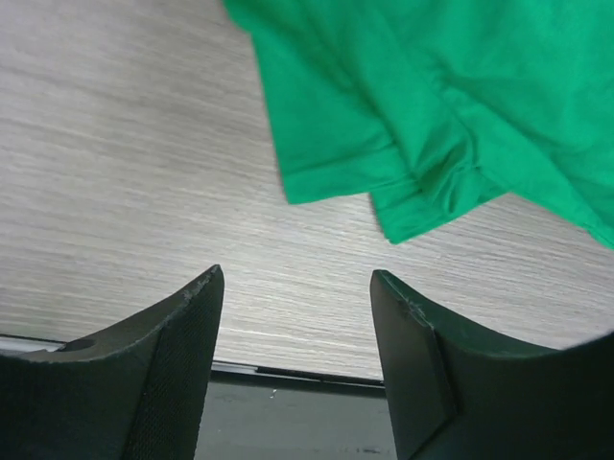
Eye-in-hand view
**Is point column 305, row 34 less than 10 inches out from the lens?
[A] Yes
[B] No**
A

**What's the range from the camera to point column 589, row 61?
[A] 33.2 inches
[B] 7.9 inches
[C] 16.2 inches**
B

**Q: distance between point column 305, row 34 and point column 208, row 290?
[A] 10.2 inches
[B] 5.5 inches**
B

**distance from camera to point column 600, row 223?
[A] 6.6 inches
[B] 10.0 inches
[C] 15.3 inches
[D] 4.4 inches**
B

**Work out whether point column 208, row 290 or point column 279, row 327 is the more distant one.
[A] point column 279, row 327
[B] point column 208, row 290**
A

**How far away does point column 59, row 291 sit from the point where this was shot?
[A] 14.4 inches
[B] 9.0 inches**
B

**From the camera, how far is point column 440, row 211?
[A] 9.4 inches
[B] 16.3 inches**
A

